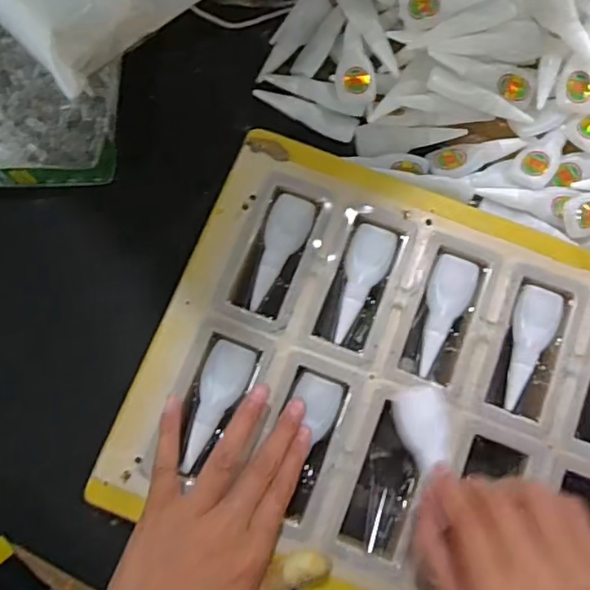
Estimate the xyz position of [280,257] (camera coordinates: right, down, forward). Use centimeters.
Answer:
(-1.0, -2.8, 42.2)

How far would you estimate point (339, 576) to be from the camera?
0.38 meters

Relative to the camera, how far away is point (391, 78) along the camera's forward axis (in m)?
0.47

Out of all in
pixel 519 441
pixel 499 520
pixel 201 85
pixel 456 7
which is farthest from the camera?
pixel 201 85

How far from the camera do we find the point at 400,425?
37.9cm

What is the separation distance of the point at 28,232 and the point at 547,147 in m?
0.42

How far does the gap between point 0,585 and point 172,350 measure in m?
0.53

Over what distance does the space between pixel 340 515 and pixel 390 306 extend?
0.453 feet

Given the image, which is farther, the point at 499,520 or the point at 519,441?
the point at 519,441

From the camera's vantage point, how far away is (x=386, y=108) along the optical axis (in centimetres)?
44.8

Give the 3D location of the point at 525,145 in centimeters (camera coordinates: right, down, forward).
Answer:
(17.8, -11.6, 44.7)

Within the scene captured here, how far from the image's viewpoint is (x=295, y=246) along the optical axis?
1.391 feet

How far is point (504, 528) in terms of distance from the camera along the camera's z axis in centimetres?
30.0

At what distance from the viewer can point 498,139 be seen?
460 millimetres

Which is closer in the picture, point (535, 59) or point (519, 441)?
point (519, 441)

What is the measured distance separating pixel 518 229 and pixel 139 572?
0.33m

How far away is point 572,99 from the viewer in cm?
44.0

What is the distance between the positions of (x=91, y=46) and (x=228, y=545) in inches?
11.49

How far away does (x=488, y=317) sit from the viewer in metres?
0.40

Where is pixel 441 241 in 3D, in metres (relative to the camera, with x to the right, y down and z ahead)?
(0.104, -0.039, 0.416)

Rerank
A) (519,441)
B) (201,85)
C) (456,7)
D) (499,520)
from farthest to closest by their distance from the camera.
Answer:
(201,85)
(456,7)
(519,441)
(499,520)

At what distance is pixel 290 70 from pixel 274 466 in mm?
307
